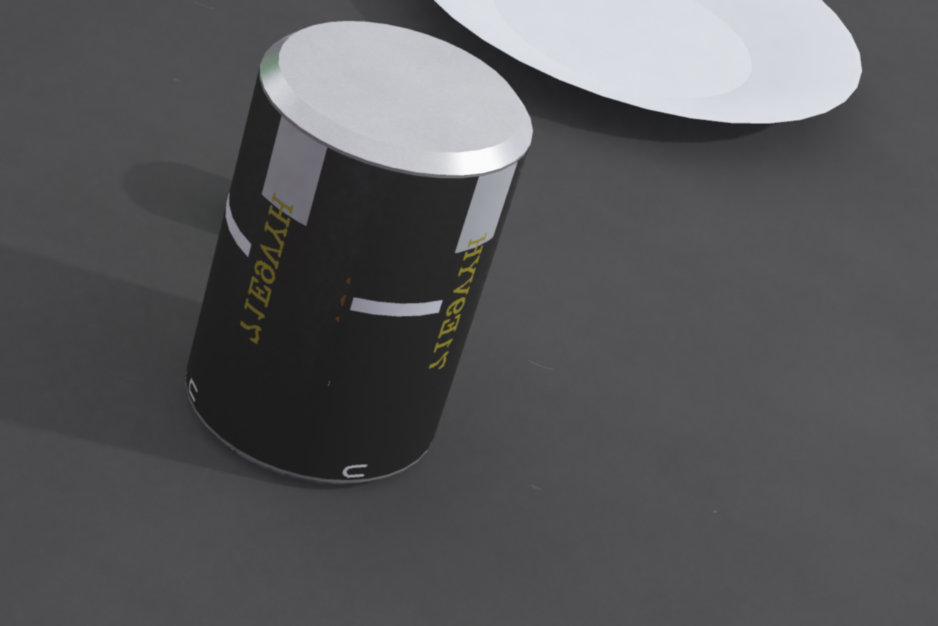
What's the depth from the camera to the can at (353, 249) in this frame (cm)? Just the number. 54.7
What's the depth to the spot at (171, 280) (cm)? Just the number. 65.6
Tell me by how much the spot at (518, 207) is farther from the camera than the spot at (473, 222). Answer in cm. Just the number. 19.5
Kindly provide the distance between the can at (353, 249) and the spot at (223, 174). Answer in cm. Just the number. 17.8
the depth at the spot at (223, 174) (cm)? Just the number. 71.5
